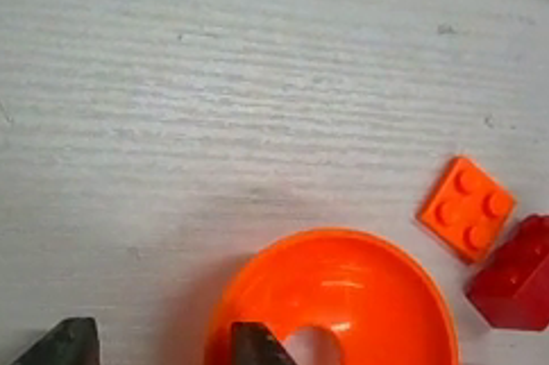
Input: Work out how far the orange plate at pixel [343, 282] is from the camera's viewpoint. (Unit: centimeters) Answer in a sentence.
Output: The orange plate at pixel [343, 282] is at a depth of 16.3 cm.
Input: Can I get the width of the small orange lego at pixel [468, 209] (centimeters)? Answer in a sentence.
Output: To fit around the small orange lego at pixel [468, 209], the fingers should spread 1.5 cm.
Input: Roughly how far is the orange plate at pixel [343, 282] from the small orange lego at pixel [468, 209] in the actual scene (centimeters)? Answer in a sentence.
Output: The real-world distance between the orange plate at pixel [343, 282] and the small orange lego at pixel [468, 209] is approximately 3.5 cm.
